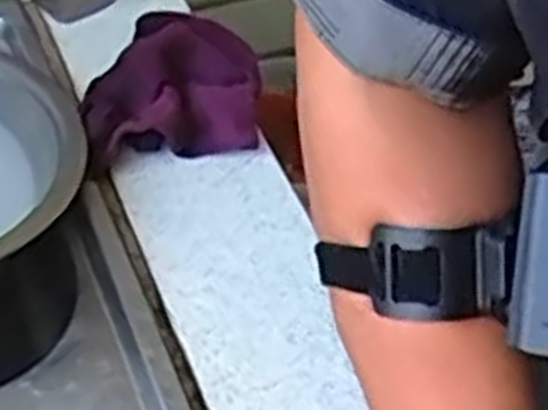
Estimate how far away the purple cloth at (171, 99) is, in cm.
76.9
